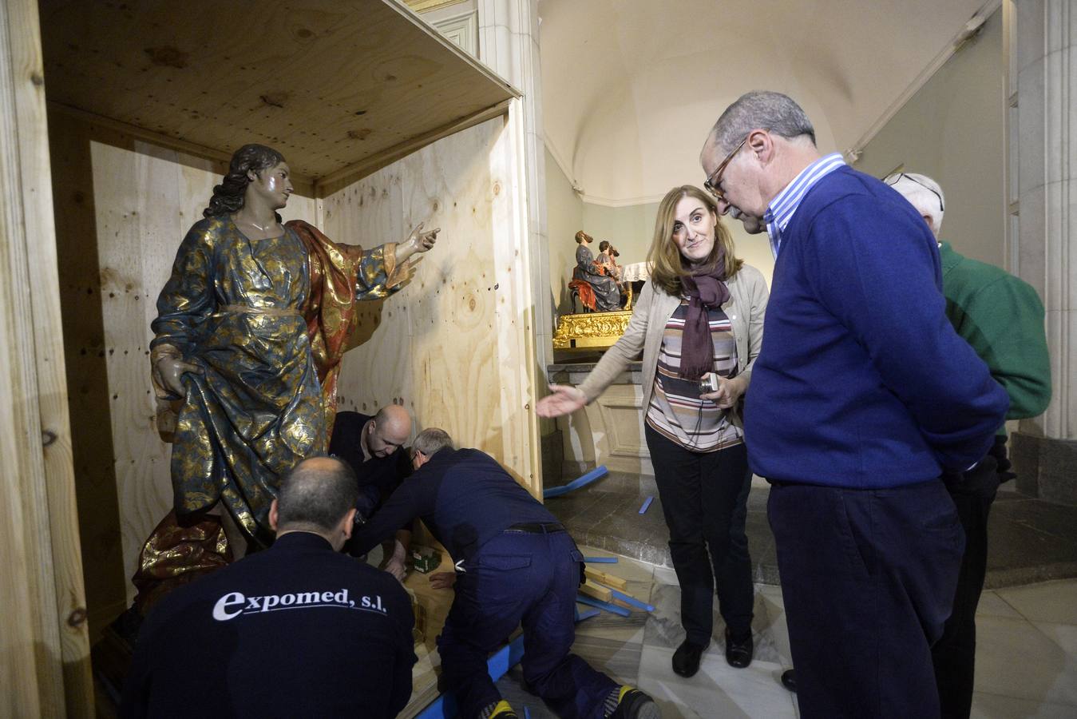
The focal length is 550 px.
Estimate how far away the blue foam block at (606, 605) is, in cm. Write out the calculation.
Opposite edges: (577, 597), (630, 614)
Real span ≈ 28.8 cm
Span in pixels = √((630 − 577)² + (614 − 597)²) = 56 px
Depth = focal length × real span ÷ span in pixels = 550 × 28.8 ÷ 56 = 282.9 cm
